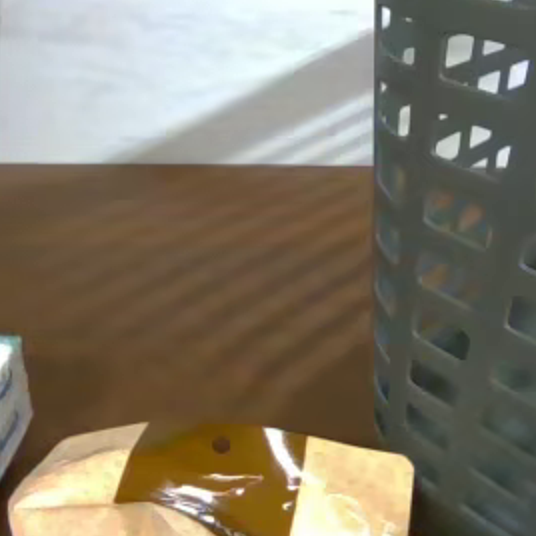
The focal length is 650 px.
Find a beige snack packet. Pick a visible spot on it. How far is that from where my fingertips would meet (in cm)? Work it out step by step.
Where the fingertips would meet: pixel (289, 471), depth ≈ 9.5 cm
Beige snack packet: pixel (207, 511), depth ≈ 23.8 cm
Ahead = object depth - fingertip depth = 23.8 - 9.5 = 14.3 cm
Right of the fingertips ≈ -3.2 cm
Down from the fingertips ≈ 6.5 cm
Straight-line distance = √(ahead² + right² + down²) = √(14.3² + (-3.2)² + 6.5²) = 16.0 cm
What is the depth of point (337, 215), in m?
0.55
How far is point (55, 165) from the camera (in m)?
0.59
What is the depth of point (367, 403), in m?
0.35
